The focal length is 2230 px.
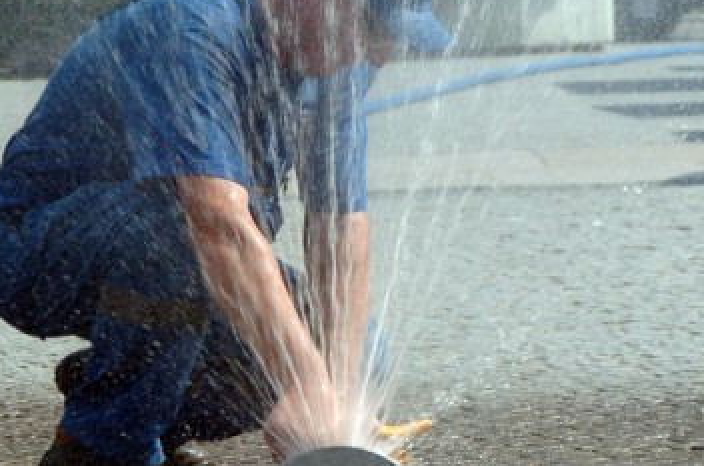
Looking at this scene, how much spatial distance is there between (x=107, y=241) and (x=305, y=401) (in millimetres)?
546

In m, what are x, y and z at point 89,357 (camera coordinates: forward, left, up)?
(4.30, 0.51, -0.24)

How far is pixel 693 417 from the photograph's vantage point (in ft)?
17.3

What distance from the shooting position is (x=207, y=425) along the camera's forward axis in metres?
4.35

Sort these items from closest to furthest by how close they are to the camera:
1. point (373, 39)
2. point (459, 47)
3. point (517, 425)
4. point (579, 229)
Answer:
point (373, 39) < point (517, 425) < point (579, 229) < point (459, 47)

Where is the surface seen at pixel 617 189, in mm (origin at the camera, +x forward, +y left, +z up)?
(9899, -1170, 194)

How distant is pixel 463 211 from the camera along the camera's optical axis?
9225mm

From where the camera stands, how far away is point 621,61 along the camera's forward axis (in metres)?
18.1

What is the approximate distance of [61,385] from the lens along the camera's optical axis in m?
4.47

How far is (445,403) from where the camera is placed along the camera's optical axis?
18.0ft

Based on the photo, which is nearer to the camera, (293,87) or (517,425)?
(293,87)

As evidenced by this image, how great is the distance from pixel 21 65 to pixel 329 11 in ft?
45.3

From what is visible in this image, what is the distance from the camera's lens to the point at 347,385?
4176 millimetres

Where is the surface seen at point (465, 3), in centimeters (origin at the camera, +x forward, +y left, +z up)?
(1874, -95, 193)

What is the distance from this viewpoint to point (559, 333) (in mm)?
6426

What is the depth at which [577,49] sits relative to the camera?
63.3 ft

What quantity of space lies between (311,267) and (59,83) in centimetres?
60

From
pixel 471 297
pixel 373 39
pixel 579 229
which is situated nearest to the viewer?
pixel 373 39

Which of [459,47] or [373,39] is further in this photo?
[459,47]

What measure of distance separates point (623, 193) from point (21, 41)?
8671 millimetres

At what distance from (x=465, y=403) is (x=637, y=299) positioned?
164cm

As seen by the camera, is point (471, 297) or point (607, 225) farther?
point (607, 225)

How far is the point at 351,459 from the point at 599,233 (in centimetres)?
481
